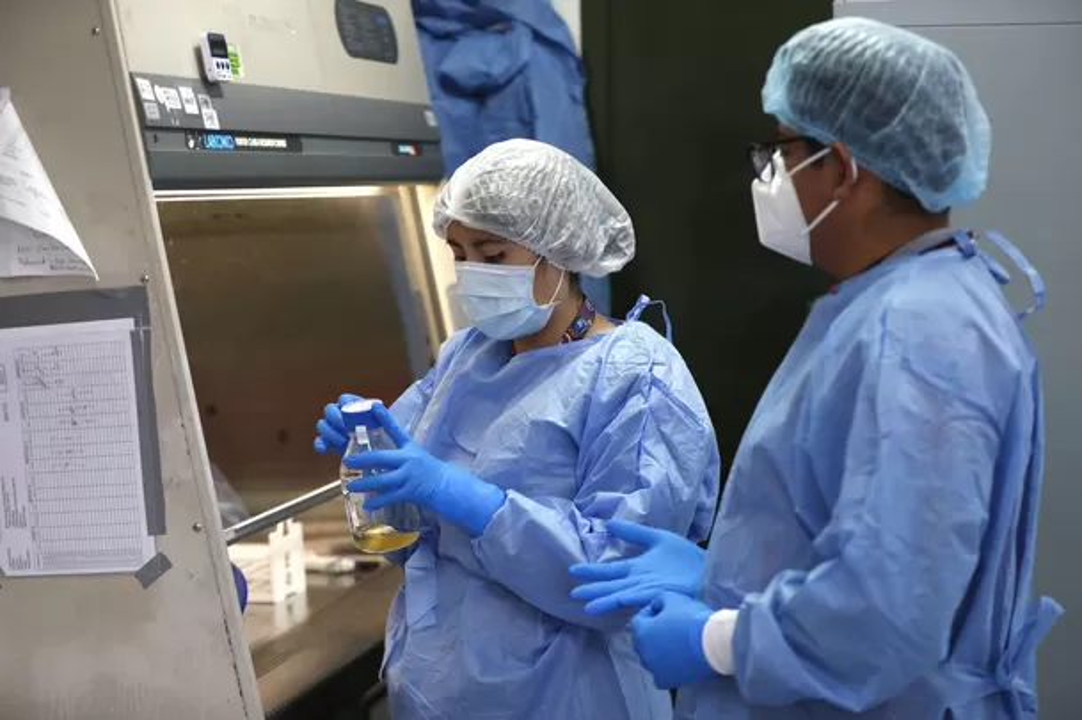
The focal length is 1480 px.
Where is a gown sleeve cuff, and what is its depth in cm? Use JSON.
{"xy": [720, 640], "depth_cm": 145.8}
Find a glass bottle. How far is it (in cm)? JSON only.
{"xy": [382, 520], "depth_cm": 195.3}
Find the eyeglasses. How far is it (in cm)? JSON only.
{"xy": [771, 152], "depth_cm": 151.4}
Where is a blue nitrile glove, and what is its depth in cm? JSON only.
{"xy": [423, 482], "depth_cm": 178.2}
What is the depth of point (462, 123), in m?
2.580
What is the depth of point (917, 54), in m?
1.422
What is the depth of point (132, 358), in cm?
171.5
